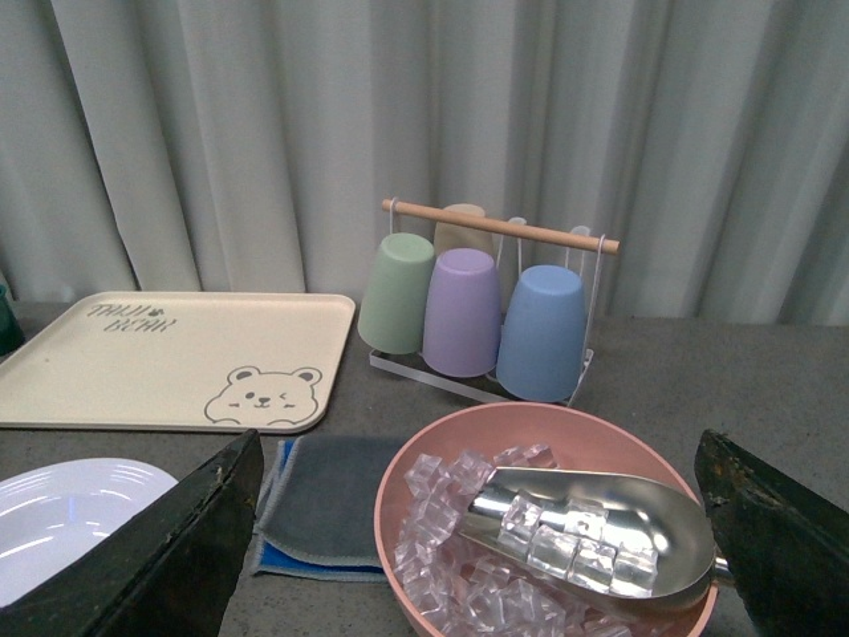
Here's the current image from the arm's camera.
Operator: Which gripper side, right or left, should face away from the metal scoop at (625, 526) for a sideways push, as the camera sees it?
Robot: Left.
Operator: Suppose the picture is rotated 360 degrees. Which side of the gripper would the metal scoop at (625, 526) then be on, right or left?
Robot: Right.
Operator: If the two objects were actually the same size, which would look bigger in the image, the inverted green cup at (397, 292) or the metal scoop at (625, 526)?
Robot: The metal scoop.
